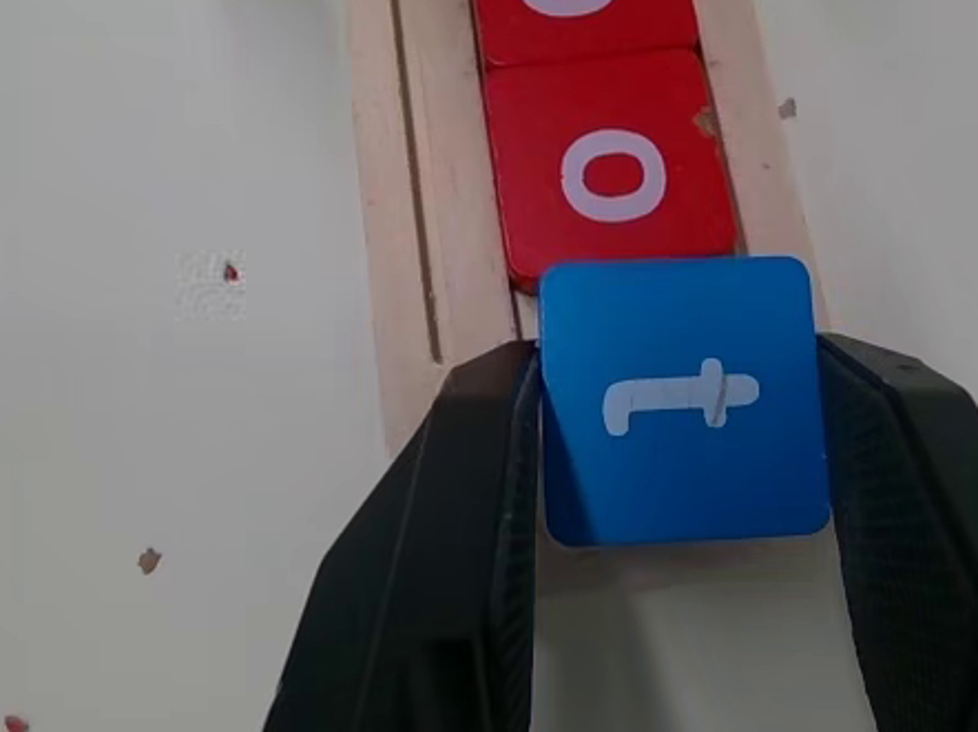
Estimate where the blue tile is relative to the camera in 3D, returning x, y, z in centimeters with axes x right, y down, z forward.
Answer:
(0.9, 0.9, 9.0)
